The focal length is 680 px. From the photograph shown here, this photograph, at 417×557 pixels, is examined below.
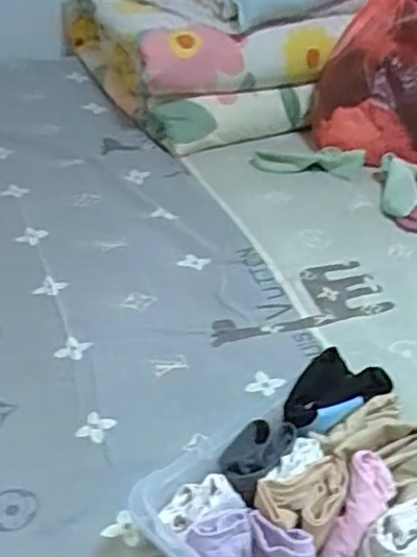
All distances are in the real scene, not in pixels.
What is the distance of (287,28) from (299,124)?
0.537ft

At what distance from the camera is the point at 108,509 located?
27.45 inches

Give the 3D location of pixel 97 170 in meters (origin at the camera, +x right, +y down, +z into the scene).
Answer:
(-0.200, -0.192, 1.292)

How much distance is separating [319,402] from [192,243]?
0.46 meters

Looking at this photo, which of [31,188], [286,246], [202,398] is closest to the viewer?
[202,398]

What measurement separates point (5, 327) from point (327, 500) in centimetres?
53.1

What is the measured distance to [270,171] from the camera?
1222mm

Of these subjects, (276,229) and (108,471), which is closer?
(108,471)

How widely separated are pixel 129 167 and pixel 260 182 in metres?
0.25

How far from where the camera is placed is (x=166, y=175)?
1.22 meters

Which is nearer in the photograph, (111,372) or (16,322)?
(111,372)

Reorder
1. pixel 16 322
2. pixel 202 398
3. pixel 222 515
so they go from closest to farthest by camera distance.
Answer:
pixel 222 515, pixel 202 398, pixel 16 322

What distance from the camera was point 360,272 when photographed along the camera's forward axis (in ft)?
3.27

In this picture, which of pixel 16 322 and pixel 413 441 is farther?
pixel 16 322

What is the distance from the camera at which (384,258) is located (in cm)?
102.8

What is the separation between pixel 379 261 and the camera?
1.02 m

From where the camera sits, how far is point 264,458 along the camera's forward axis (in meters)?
0.63

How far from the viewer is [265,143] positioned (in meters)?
1.33

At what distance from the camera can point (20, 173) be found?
124.7 centimetres

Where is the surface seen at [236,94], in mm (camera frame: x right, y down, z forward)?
(52, -327, 1276)

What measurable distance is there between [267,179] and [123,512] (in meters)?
0.69

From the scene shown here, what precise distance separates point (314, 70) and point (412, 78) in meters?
0.21

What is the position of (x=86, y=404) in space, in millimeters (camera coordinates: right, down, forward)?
(-147, 152, 818)
